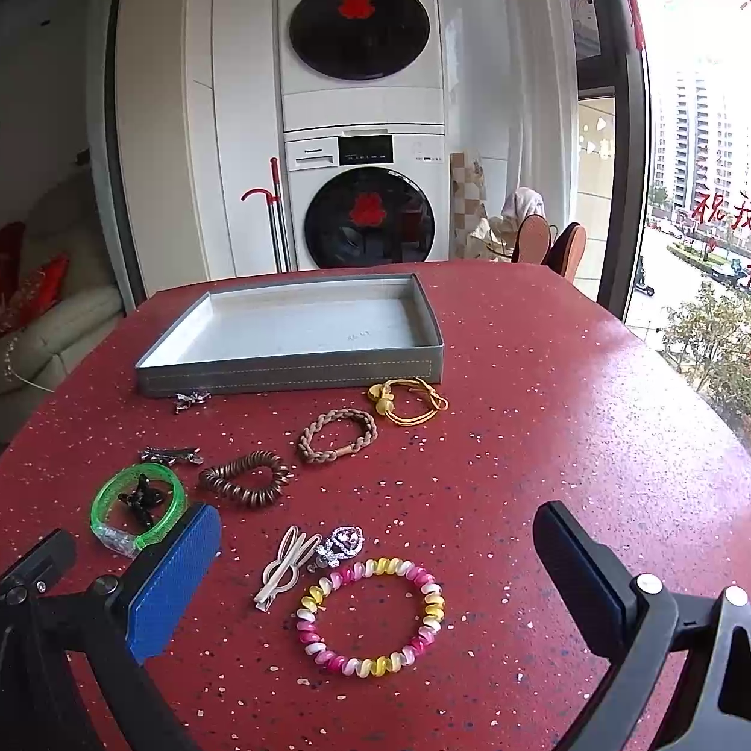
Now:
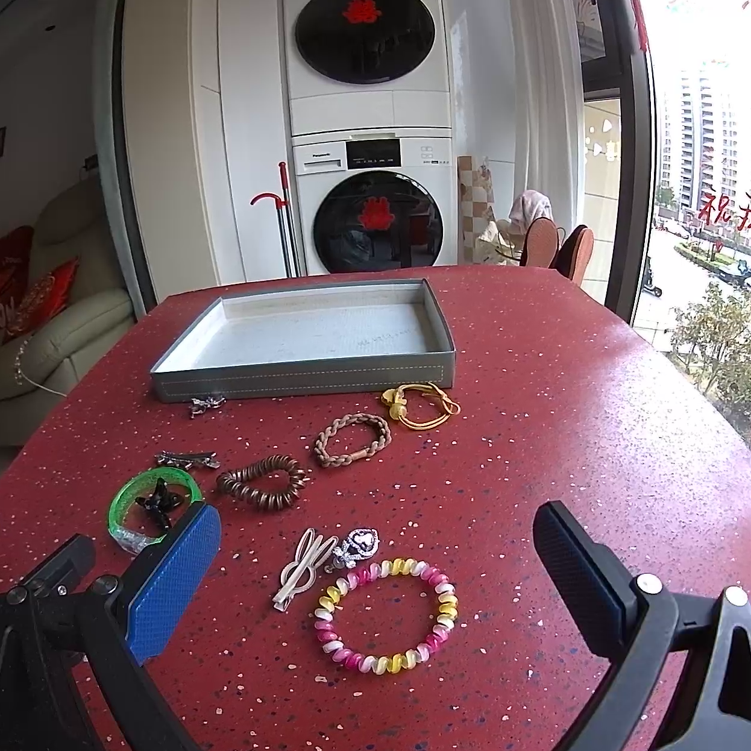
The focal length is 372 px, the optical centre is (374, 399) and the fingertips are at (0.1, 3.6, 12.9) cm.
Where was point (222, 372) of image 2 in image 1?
[207, 367]
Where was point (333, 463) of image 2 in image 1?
[317, 459]
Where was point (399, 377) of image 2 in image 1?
[386, 371]
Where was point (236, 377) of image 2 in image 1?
[222, 371]
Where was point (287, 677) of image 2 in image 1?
[268, 679]
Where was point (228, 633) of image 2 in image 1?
[208, 632]
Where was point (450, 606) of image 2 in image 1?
[436, 607]
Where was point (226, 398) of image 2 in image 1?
[211, 393]
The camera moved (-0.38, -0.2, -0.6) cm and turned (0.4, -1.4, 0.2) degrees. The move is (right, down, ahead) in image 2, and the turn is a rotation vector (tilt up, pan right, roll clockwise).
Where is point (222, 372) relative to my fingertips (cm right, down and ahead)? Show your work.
In image 1: (207, 367)
Lens distortion: small
With the camera's turn undone = (207, 367) rotated by (-0.4, 1.4, -0.2) degrees = (218, 370)
Shift in x = 218 − 222 = -4 px, too small to triangulate
Depth ≈ 31.2 cm
Right of the camera ≈ -13.6 cm
Down from the camera ≈ -2.4 cm
Offset = (right, down, depth) − fingertips = (-13.6, -2.4, 31.2) − (0.1, 3.6, 12.9) = (-13.7, -6.0, 18.3) cm
Between the fingers? no
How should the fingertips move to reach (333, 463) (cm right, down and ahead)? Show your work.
In image 1: (317, 459)
Lens distortion: small
With the camera's turn undone = (317, 459) rotated by (-0.4, 1.4, -0.2) degrees = (326, 462)
Shift in x = 326 − 333 = -7 px, too small to triangulate
Depth ≈ 25.0 cm
Right of the camera = (x − centre x) × depth ÷ focal length = (333 − 374) × 25.0 ÷ 372 = -2.8 cm
Down from the camera = (y − centre y) × depth ÷ focal length = (463 − 399) × 25.0 ÷ 372 = 4.3 cm
Offset = (right, down, depth) − fingertips = (-2.8, 4.3, 25.0) − (0.1, 3.6, 12.9) = (-2.9, 0.7, 12.1) cm
Between the fingers? no
